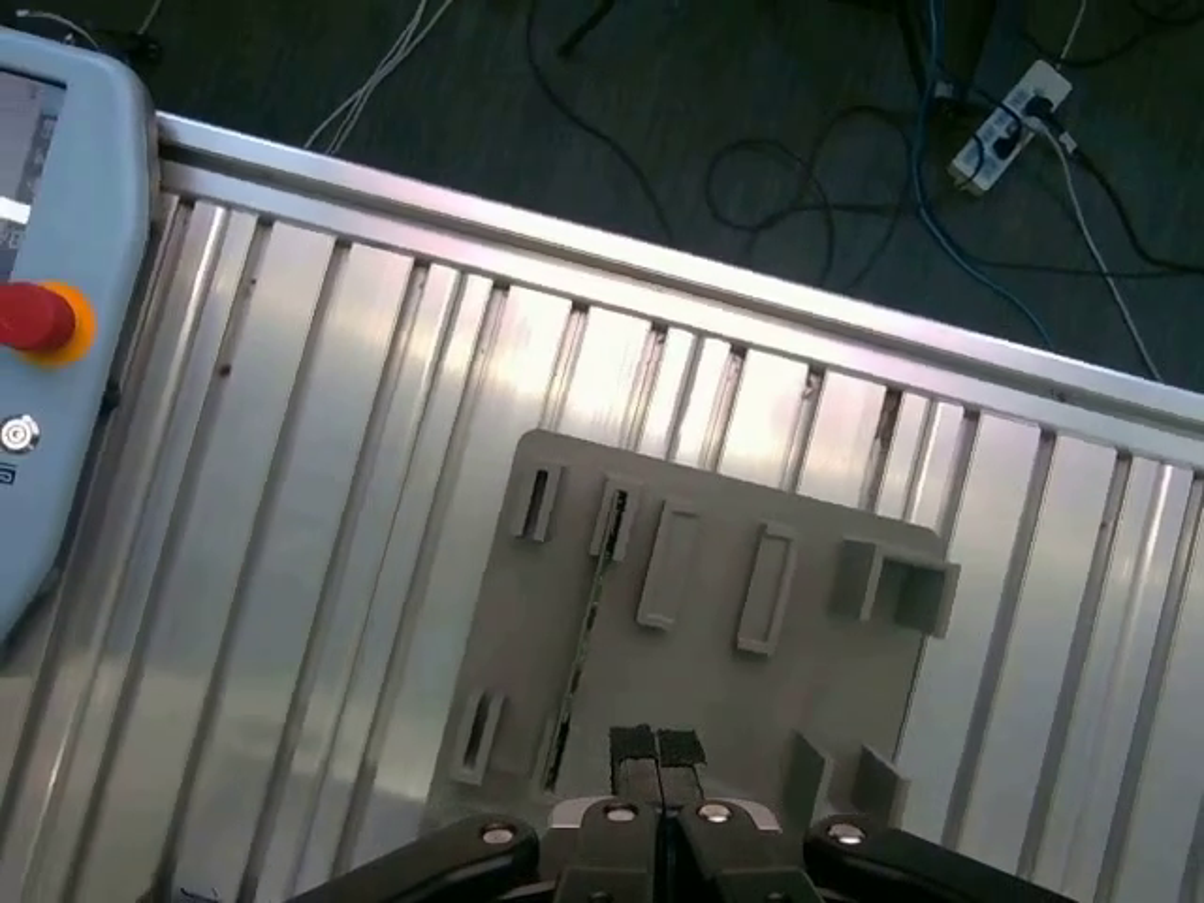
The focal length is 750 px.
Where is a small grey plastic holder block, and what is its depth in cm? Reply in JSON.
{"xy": [708, 629], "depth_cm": 34.8}
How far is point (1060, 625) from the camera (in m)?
0.360
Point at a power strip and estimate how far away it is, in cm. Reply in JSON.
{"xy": [975, 174], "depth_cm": 119.6}
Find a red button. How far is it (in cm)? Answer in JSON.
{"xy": [34, 315], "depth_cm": 30.3}
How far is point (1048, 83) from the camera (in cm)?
119.9
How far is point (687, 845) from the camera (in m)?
0.110
